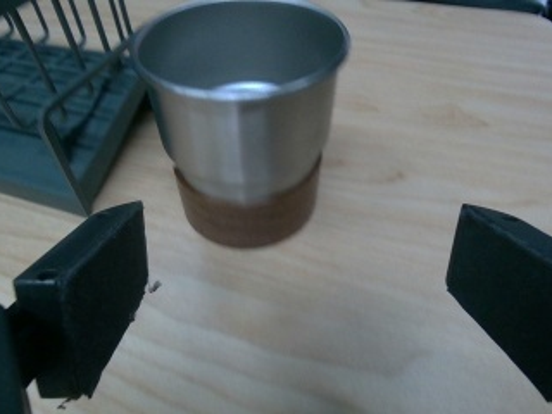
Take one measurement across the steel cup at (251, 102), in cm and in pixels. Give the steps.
Physical size ≈ 6.1 cm
Edges: (152, 102), (332, 102)
Size in pixels = 332 − 152 = 180 px
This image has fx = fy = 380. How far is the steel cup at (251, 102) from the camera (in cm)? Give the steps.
Depth = focal length × physical size ÷ size in pixels = 380 × 6.1 ÷ 180 = 12.9 cm
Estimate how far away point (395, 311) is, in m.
0.152
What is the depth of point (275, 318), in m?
0.151
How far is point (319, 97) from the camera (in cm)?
12.2
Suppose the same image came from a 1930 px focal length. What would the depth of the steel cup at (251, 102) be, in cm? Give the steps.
Depth = focal length × physical size ÷ size in pixels = 1930 × 6.1 ÷ 180 = 65.4 cm
